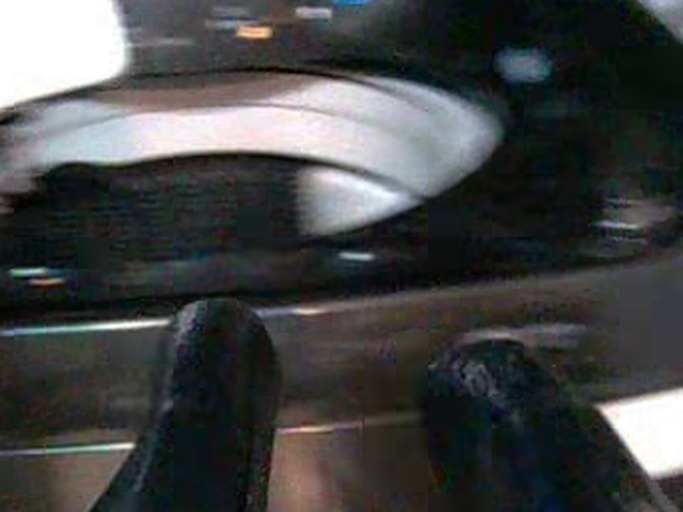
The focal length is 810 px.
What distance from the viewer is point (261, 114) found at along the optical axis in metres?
0.757

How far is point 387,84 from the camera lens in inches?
27.58

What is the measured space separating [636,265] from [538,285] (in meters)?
0.036

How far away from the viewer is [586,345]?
0.301 m

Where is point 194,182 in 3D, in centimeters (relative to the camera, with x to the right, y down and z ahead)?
(-15.0, -7.3, 81.2)

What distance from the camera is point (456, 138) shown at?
0.616 metres

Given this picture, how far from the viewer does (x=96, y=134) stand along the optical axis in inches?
29.15

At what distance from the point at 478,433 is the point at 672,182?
0.893ft

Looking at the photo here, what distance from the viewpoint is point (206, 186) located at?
0.813 m

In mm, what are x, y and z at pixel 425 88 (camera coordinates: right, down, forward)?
(67, -135, 671)

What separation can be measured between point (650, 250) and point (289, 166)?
1.827 ft

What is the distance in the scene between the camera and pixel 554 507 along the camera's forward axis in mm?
67

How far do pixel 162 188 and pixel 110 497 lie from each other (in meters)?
0.757

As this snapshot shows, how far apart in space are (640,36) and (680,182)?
0.389ft

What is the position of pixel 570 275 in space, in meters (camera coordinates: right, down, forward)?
(0.081, 0.008, 0.290)

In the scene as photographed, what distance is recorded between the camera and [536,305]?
0.291 m

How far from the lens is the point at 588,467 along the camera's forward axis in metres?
0.070
